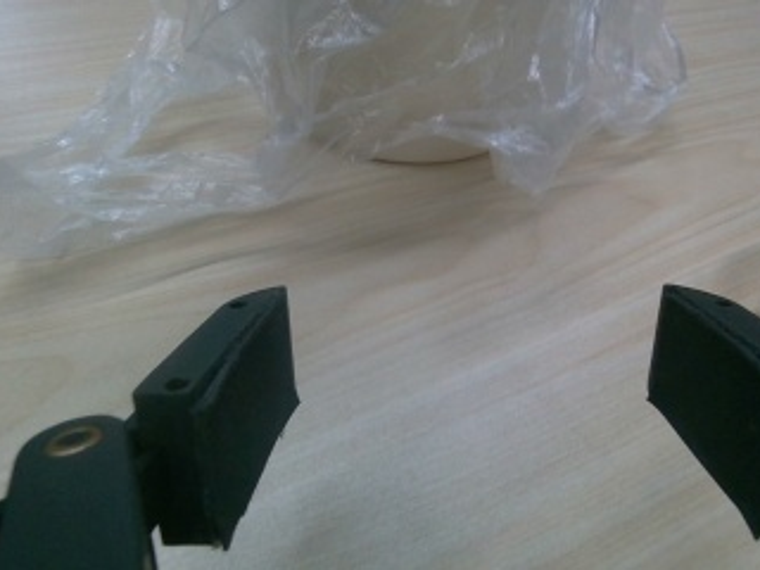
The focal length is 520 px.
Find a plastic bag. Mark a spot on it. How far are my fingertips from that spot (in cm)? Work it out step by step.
Where the fingertips would meet: at (469, 314), depth: about 11.2 cm
Plastic bag: at (395, 79), depth: about 17.6 cm
Forward = object depth - fingertip depth = 17.6 - 11.2 = 6.4 cm
Right of the fingertips: about -1.9 cm
Down from the fingertips: about -7.7 cm
Total distance = sqrt(forward^2 + right^2 + down^2) = sqrt(6.4^2 + (-1.9)^2 + (-7.7)^2) = 10.2 cm
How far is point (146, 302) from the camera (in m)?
0.17
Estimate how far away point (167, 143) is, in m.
0.21
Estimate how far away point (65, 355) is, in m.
0.15
